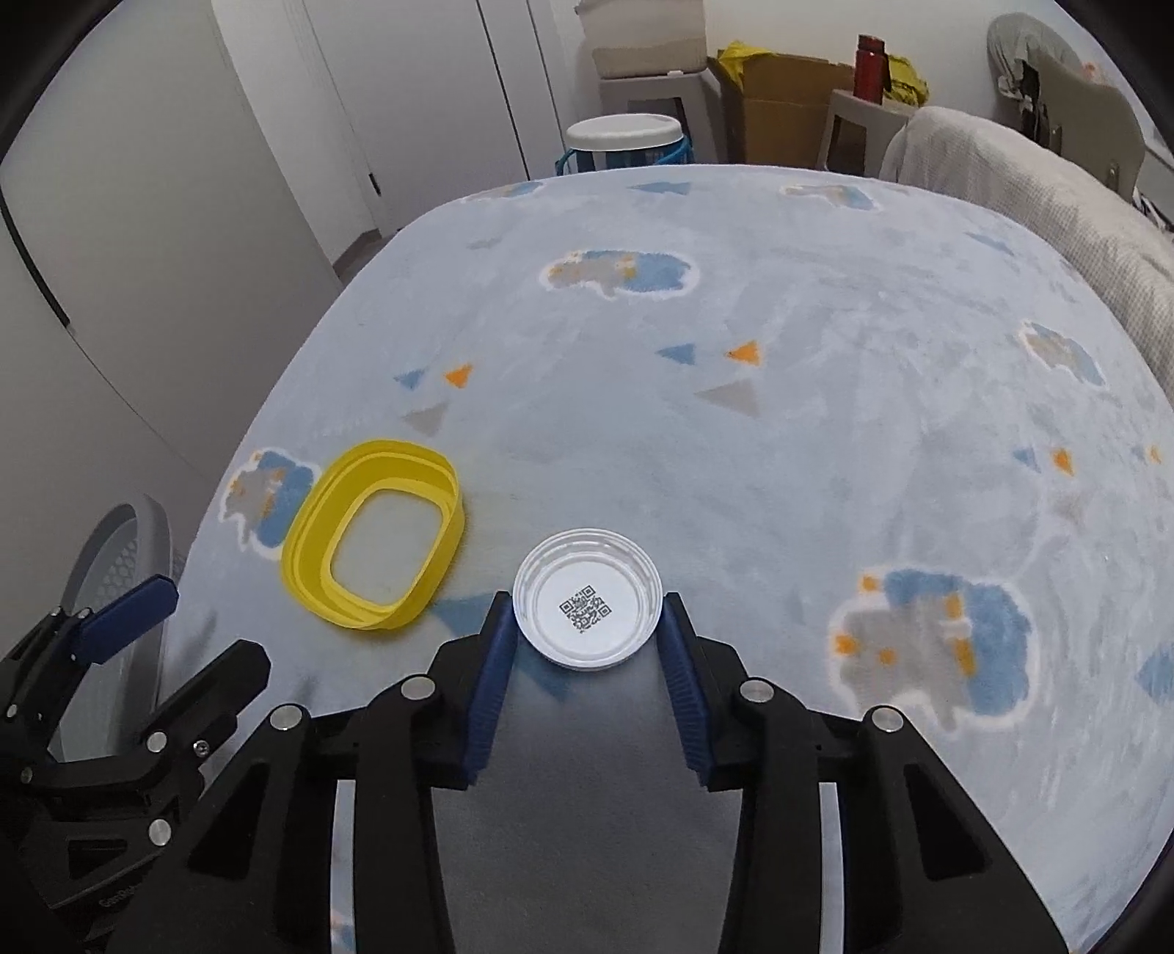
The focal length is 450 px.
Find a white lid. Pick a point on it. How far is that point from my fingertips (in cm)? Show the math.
Where the fingertips would meet: at (591, 615), depth: about 12.9 cm
White lid: at (588, 594), depth: about 12.5 cm
Ahead = object depth - fingertip depth = 12.5 - 12.9 = -0.4 cm
Right of the fingertips: about -0.1 cm
Down from the fingertips: about -0.7 cm
Total distance = sqrt(ahead^2 + right^2 + down^2) = sqrt((-0.4)^2 + (-0.1)^2 + (-0.7)^2) = 0.8 cm
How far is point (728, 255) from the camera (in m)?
0.23
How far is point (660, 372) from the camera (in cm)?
18.3
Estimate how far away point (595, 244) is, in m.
0.26
